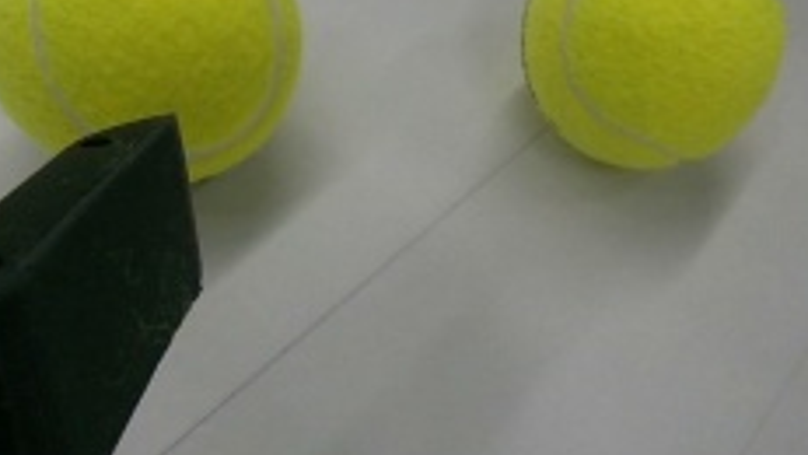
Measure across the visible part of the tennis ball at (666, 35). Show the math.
True size ≈ 6.2 cm
Edges: (522, 35), (781, 35)
Apparent size = 781 − 522 = 259 px
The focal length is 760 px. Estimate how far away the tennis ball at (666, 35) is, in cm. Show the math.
Distance = focal length × true size / apparent size = 760 × 6.2 / 259 = 18.2 cm
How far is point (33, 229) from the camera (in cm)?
7.0
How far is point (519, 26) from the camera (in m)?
0.242
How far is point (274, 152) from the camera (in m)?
0.199
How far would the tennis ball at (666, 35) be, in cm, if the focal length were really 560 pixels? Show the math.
Distance = focal length × true size / apparent size = 560 × 6.2 / 259 = 13.4 cm
